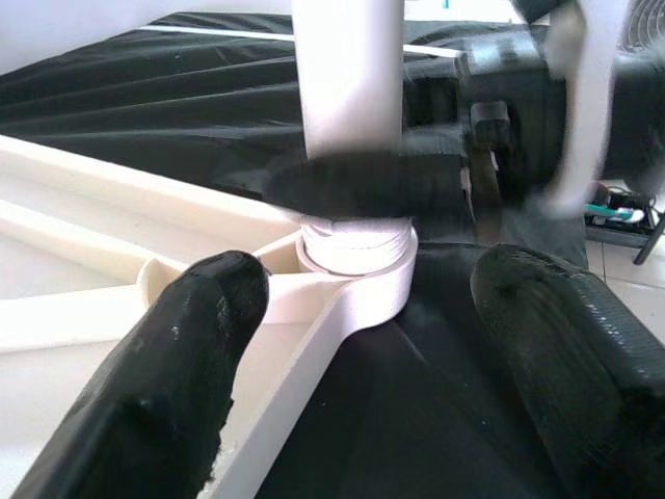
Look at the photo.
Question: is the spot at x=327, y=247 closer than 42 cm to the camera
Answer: Yes

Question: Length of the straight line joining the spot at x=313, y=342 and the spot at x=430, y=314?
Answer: About 7.7 cm

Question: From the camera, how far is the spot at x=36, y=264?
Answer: About 25.1 cm

